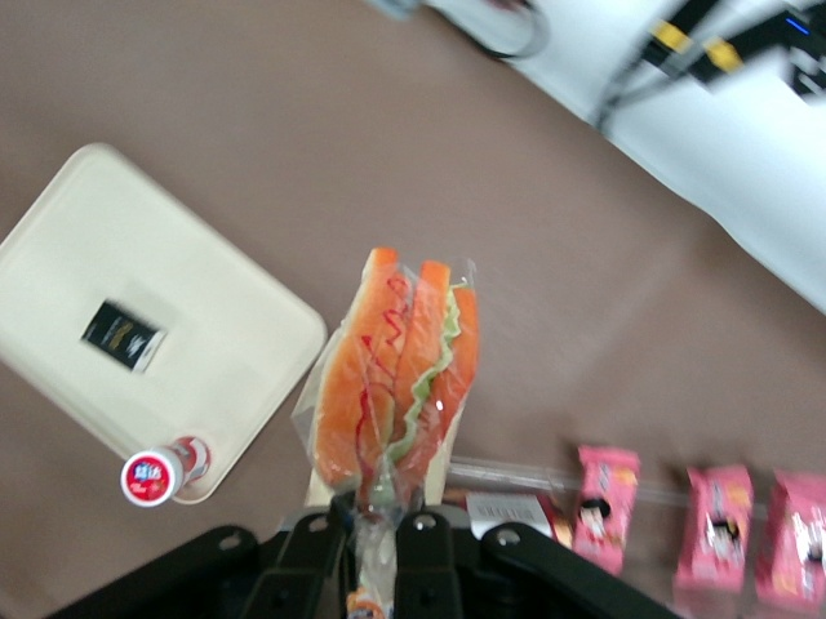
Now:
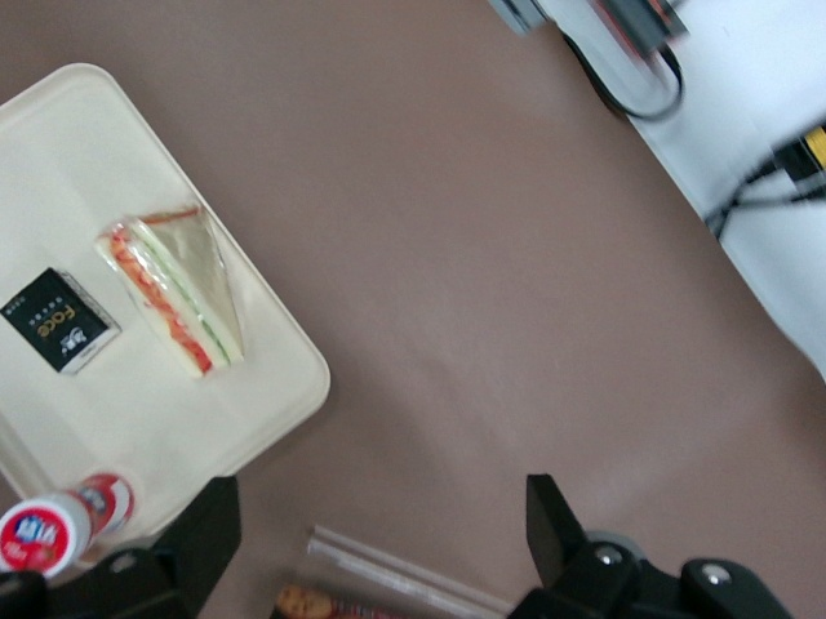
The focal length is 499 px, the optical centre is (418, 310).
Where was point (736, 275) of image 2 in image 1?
[628, 159]
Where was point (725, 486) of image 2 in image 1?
[661, 331]
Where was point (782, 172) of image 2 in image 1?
[645, 62]
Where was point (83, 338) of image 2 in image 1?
[142, 342]
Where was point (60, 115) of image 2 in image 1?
[82, 189]
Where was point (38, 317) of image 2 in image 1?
[108, 334]
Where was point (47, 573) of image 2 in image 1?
[160, 499]
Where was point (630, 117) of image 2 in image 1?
[509, 59]
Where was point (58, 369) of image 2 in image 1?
[131, 369]
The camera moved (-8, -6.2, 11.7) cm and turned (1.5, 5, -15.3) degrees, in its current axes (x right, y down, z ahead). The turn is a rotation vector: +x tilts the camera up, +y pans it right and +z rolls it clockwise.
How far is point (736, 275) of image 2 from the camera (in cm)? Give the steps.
Match in image 1: (628, 159)
Lens distortion: small
Without the rotation = (628, 159) rotated by (-1.5, -5, 15.3) degrees = (607, 230)
Disparity in x = 607 - 736 = -129 px
Pixels from centre = 607 - 418 = 189 px
Depth = (focal length * move right - pixels from centre * move ahead) / disparity = (499 * (-8) - 189 * 11.7) / (-129) = (-3992 - 2211.3) / (-129) = -6203.3 / (-129) = 48.1 cm
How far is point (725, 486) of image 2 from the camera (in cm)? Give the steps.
Match in image 1: (661, 331)
Lens distortion: small
Without the rotation = (661, 331) rotated by (-1.5, -5, 15.3) degrees = (595, 399)
Disparity in x = 595 - 725 = -130 px
Pixels from centre = 595 - 418 = 177 px
Depth = (focal length * move right - pixels from centre * move ahead) / disparity = (499 * (-8) - 177 * 11.7) / (-130) = (-3992 - 2070.9) / (-130) = -6062.9 / (-130) = 46.6 cm
